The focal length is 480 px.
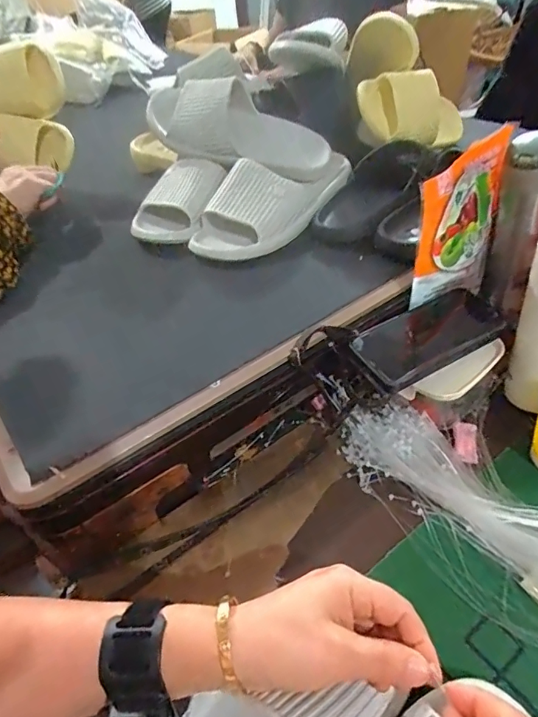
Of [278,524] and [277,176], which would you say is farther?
[277,176]

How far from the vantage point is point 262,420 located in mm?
486

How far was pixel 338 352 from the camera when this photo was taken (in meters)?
0.50

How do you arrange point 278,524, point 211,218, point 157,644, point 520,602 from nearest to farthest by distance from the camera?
1. point 157,644
2. point 520,602
3. point 278,524
4. point 211,218

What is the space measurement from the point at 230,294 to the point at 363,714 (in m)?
0.39

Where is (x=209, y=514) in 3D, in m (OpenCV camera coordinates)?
(-0.057, 0.150, 0.456)

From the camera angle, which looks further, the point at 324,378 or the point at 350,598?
the point at 324,378

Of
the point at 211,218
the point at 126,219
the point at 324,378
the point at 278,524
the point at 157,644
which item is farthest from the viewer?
the point at 126,219

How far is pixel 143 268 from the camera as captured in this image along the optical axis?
591 mm

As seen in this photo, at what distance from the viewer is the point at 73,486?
38.3cm

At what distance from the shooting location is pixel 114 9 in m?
1.43

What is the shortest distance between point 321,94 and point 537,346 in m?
0.56

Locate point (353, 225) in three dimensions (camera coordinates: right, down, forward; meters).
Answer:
(0.106, -0.168, 0.600)

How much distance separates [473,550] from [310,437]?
0.18 metres

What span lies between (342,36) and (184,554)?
0.76 m

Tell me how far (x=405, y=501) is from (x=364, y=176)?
442 mm

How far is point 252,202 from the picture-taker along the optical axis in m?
0.60

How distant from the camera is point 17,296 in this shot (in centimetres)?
55.9

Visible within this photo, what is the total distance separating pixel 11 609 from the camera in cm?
29.9

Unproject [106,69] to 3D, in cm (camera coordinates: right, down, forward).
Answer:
(-42.1, -74.8, 122.9)

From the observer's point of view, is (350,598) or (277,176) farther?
(277,176)

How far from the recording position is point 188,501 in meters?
0.47

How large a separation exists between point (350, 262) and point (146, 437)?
31.4 cm
